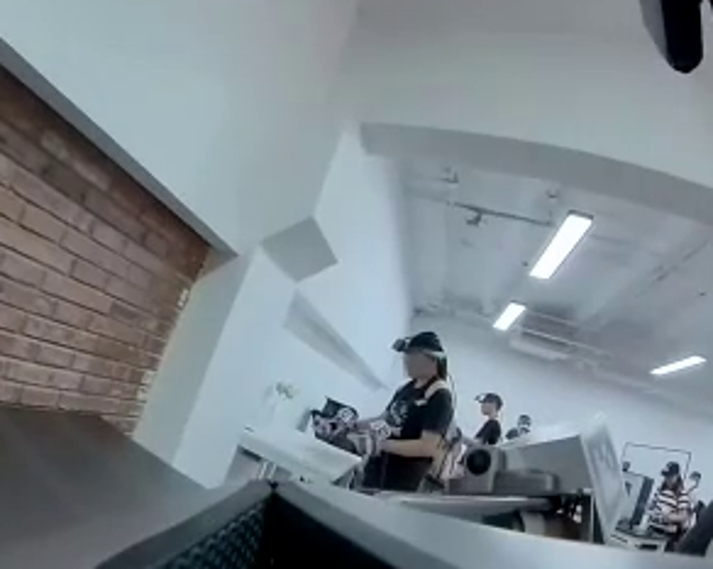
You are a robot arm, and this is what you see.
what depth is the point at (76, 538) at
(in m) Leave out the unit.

0.35

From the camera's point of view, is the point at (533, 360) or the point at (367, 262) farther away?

point at (533, 360)

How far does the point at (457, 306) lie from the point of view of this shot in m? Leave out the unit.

5.65

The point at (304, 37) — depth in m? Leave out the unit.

1.29

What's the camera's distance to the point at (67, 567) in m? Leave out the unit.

0.28

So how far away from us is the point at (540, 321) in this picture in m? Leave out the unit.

5.17

